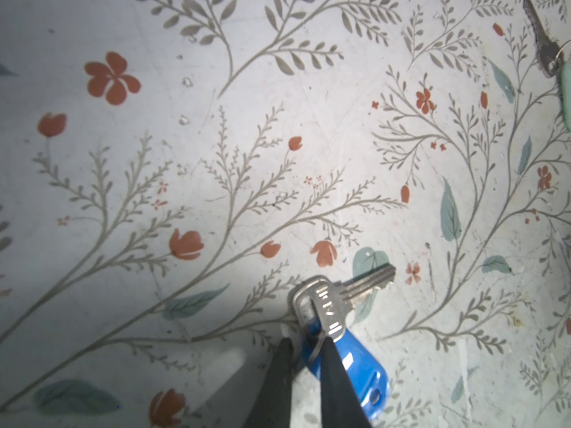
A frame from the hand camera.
In this picture, how far from the camera is point (513, 372), in cm? Answer in JSON. -> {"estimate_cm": 12.9}
In this picture, how far from the camera is point (519, 411), in cm? Answer in JSON. -> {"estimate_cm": 12.8}
In this picture, how far from the camera is point (396, 400), in cm? Answer in JSON. -> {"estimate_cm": 11.0}
In this picture, how far from the camera is point (472, 318), in cm? Answer in JSON. -> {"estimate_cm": 12.4}
In this picture, how far from the camera is point (229, 84), in cm? Answer in JSON. -> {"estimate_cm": 10.1}
